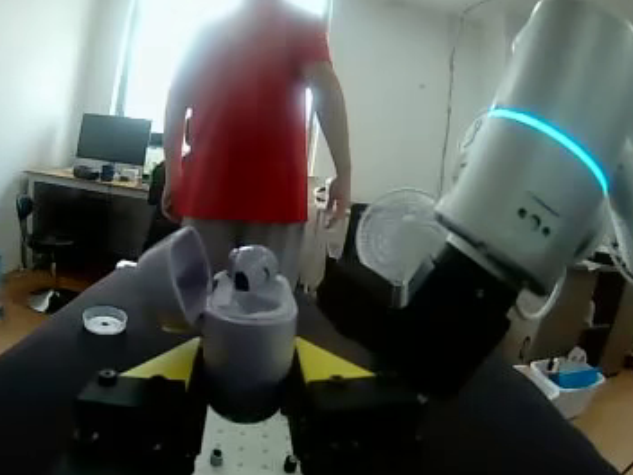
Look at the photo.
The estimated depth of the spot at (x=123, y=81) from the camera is 8 ft.
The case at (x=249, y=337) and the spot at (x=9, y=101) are 8 ft apart.
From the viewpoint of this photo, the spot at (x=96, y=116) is 7 ft away.
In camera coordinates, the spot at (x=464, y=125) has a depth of 9 ft.
